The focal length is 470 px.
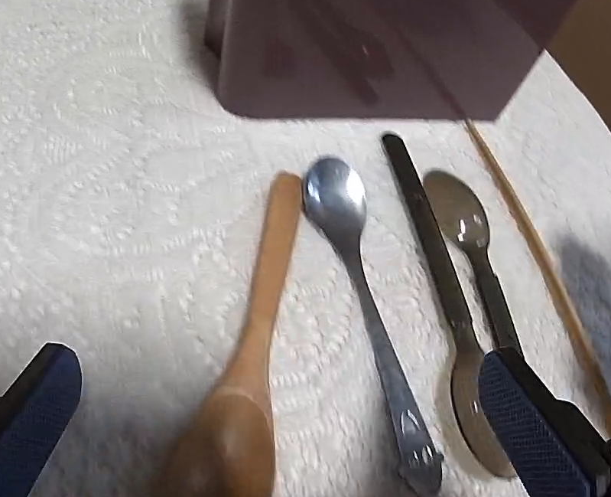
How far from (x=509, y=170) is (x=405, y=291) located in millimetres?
116

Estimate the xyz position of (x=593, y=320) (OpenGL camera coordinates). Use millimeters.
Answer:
(143, -38, -201)

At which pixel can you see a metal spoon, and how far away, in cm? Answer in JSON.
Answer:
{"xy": [352, 265], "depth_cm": 18.1}

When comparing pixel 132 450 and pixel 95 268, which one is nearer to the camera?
pixel 132 450

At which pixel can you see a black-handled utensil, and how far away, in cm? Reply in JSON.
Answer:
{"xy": [429, 248], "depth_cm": 19.3}

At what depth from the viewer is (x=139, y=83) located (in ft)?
0.68

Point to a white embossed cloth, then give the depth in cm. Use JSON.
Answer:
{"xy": [8, 188], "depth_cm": 15.7}

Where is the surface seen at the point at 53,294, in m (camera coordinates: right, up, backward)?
(-0.084, -0.017, -0.142)

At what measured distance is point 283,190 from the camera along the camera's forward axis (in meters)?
0.19

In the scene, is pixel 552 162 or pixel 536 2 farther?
pixel 552 162

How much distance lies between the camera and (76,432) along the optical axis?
12.1cm

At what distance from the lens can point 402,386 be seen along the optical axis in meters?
0.16

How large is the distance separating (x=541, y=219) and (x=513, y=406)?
0.17 metres

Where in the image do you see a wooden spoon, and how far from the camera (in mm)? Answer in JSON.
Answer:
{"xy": [238, 425], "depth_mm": 128}

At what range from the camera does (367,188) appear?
207 mm

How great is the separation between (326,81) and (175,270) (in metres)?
0.11

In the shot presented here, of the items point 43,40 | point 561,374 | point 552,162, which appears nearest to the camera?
point 561,374

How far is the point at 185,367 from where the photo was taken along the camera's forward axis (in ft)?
0.47

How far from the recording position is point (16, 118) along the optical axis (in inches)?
6.93

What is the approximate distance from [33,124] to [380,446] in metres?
0.19

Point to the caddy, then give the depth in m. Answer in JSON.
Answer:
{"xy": [375, 27], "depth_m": 0.183}

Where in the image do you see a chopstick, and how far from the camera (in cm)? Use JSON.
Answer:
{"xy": [543, 265], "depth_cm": 21.0}

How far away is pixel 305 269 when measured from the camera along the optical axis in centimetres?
17.5
